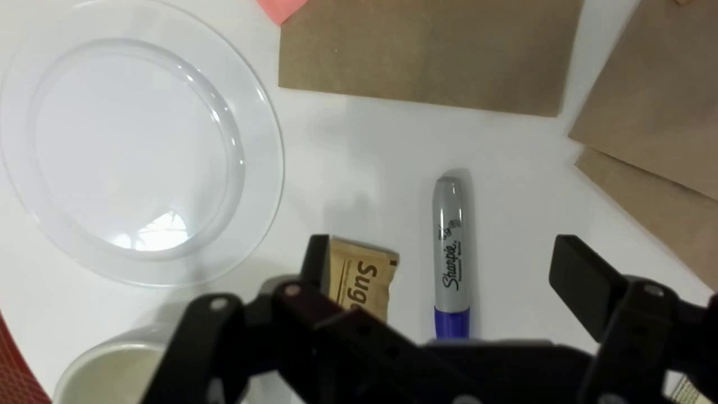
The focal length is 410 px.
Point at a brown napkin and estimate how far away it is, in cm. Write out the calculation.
Pixel: (474, 54)
Opposite edges: (280, 58), (569, 58)
Size in the image = 569 - 280 = 289 px
True size ≈ 15.7 cm
Distance = focal length × true size / size in the image = 410 × 15.7 / 289 = 22.3 cm
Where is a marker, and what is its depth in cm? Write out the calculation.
Pixel: (452, 303)
Opposite edges: (434, 257), (465, 257)
Size in the image = 465 - 434 = 31 px
True size ≈ 1.8 cm
Distance = focal length × true size / size in the image = 410 × 1.8 / 31 = 23.8 cm
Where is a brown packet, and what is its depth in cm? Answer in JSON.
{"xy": [362, 265], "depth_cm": 26.5}
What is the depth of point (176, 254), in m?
0.28
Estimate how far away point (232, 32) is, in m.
0.23
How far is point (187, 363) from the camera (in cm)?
8.7
